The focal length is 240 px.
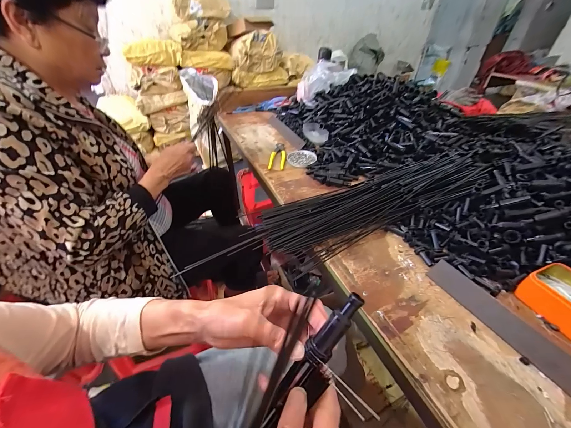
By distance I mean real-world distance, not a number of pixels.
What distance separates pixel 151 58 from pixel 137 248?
186.5cm

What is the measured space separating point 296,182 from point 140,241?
1.379ft

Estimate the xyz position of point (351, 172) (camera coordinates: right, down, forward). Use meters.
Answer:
(0.184, -0.115, 0.667)

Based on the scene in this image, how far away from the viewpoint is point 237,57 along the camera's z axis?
75.14 inches

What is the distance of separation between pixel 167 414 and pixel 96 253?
0.312 m

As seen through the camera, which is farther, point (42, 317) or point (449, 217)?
point (449, 217)

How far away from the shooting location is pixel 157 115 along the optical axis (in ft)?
6.511

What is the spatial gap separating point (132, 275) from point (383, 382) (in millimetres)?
932

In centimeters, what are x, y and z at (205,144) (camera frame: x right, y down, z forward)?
(-65.3, -56.4, 194.5)

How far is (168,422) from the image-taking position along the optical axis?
33.7 cm

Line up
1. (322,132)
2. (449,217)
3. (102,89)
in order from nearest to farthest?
(449,217) < (322,132) < (102,89)

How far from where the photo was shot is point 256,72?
192.4 centimetres

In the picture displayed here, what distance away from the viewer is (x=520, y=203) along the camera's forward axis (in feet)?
1.522

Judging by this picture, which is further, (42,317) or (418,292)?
(418,292)

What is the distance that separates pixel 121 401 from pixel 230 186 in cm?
77.1

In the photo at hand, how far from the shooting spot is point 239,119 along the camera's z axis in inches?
41.02

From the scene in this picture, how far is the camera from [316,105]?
979 mm

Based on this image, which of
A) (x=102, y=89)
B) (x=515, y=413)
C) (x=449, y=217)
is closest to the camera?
(x=515, y=413)

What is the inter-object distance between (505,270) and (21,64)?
0.921 m

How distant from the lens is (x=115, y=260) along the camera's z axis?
555 mm

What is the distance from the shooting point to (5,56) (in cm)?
41.8

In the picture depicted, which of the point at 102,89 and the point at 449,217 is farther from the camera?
the point at 102,89

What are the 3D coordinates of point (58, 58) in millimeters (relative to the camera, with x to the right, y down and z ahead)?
(-435, -299, 459)
